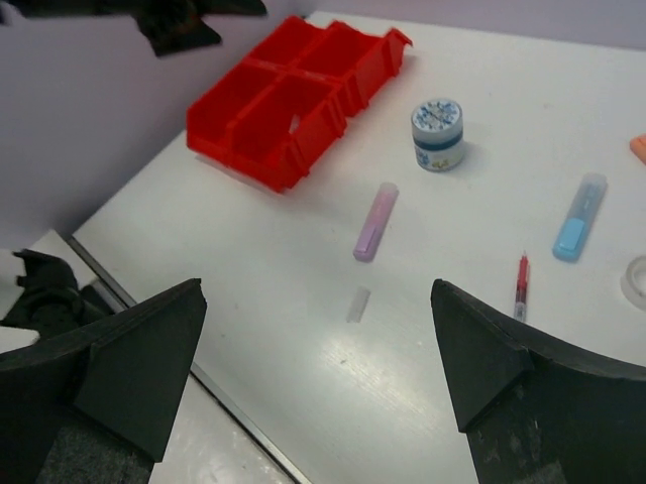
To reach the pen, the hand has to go right.
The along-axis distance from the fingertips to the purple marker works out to 25 cm.
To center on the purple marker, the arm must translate right.
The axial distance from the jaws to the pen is 17 cm.
